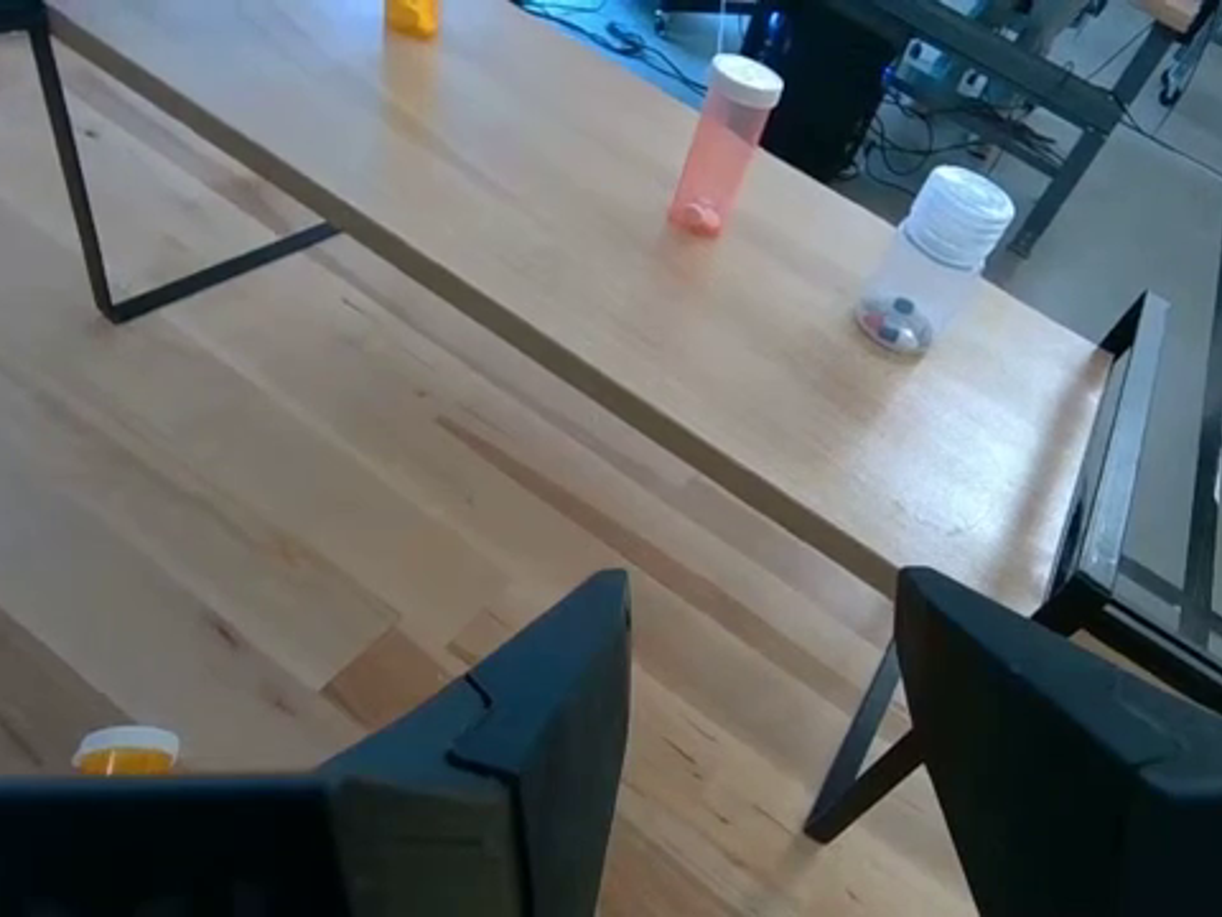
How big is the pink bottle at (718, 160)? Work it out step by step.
Actual size ≈ 6.3 cm
Endpoints: (695, 232), (751, 63)
Apparent size = sqrt((751 - 695)^2 + (232 - 63)^2) = 178 px
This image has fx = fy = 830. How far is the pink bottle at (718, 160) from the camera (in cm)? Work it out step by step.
Depth = focal length * actual size / apparent size = 830 * 6.3 / 178 = 29.4 cm
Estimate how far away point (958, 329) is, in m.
0.340
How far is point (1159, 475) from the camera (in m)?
2.272
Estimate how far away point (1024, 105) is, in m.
3.223
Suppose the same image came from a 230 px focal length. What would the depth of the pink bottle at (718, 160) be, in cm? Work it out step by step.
Depth = focal length * actual size / apparent size = 230 * 6.3 / 178 = 8.1 cm
